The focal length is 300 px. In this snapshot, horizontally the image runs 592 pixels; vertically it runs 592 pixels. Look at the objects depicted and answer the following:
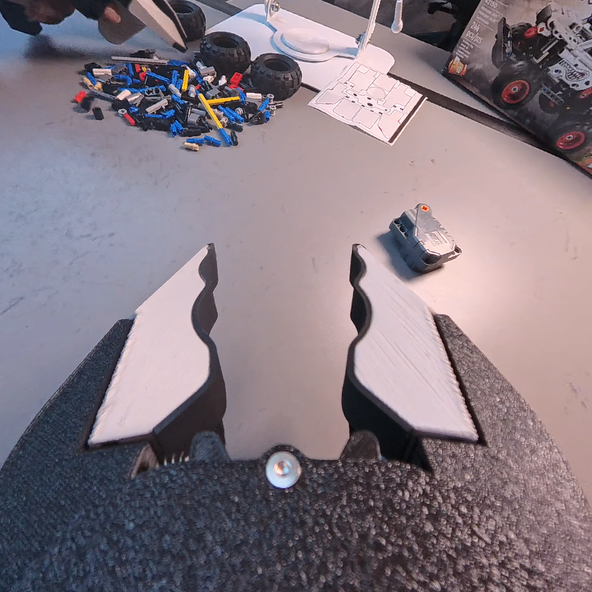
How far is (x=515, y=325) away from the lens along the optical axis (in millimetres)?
234

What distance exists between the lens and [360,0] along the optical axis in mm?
2393

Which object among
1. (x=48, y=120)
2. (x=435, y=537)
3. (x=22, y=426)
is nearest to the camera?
(x=435, y=537)

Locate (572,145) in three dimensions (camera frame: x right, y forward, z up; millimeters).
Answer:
(320, 348, 177)

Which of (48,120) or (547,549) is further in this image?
(48,120)

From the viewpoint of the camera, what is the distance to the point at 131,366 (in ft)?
0.245

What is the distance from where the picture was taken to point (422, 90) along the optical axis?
1.263ft

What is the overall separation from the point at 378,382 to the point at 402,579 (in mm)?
35

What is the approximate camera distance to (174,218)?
0.733 ft

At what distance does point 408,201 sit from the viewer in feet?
0.916

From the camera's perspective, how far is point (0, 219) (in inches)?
7.76

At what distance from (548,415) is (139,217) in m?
0.312

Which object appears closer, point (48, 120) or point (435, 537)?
point (435, 537)

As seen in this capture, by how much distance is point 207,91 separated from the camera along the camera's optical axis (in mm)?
297

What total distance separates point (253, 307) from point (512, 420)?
156 mm

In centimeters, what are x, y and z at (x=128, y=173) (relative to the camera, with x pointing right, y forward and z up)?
(-13.8, 23.5, 10.2)

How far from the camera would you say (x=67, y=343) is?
0.171 meters

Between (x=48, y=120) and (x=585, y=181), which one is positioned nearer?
(x=48, y=120)

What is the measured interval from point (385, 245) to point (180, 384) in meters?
0.214

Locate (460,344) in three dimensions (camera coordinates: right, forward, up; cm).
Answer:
(4.4, 8.4, -1.3)

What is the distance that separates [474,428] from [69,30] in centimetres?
50.8

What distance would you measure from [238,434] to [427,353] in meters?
0.123

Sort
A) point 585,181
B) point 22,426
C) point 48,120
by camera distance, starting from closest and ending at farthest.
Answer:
point 22,426 < point 48,120 < point 585,181
